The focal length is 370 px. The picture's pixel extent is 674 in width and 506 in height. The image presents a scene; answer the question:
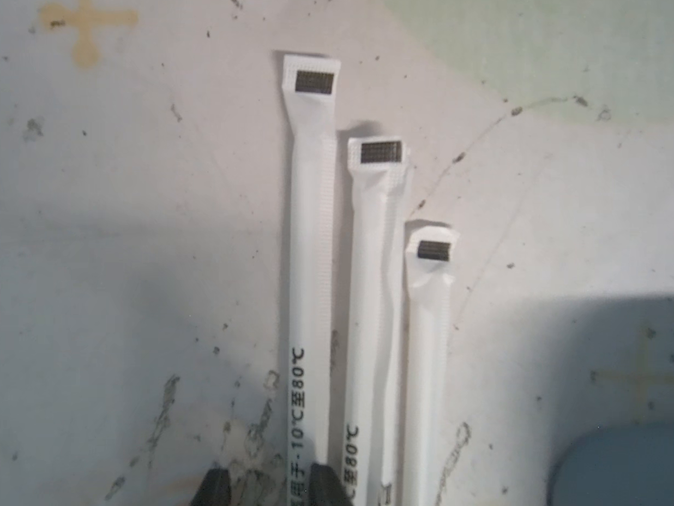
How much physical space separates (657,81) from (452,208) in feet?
0.255

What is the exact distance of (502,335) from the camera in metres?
0.116

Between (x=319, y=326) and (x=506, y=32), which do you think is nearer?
(x=319, y=326)

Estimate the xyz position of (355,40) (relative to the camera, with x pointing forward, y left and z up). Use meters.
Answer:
(0.106, -0.004, 0.055)

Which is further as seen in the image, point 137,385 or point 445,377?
point 445,377

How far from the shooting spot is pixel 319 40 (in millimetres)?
102

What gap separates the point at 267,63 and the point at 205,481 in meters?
0.100

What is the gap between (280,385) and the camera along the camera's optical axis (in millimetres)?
96

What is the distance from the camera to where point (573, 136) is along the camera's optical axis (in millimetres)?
126

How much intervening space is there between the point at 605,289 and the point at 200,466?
127 mm

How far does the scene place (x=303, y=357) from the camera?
9.8 cm

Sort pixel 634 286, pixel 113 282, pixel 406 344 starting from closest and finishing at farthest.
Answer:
pixel 113 282
pixel 406 344
pixel 634 286

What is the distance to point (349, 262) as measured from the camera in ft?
0.337

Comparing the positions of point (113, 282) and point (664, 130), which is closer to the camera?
point (113, 282)

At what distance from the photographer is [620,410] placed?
0.419 ft

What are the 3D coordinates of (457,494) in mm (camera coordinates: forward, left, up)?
(111, -33, -64)

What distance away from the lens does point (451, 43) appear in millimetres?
114

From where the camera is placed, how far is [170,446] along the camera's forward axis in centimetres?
8.7

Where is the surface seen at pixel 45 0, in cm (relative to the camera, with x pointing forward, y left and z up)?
(8.2, 7.3, 6.0)

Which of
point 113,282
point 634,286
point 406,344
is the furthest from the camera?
point 634,286

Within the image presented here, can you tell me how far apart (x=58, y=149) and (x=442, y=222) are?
0.343 ft

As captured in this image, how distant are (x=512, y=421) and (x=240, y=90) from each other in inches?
4.58
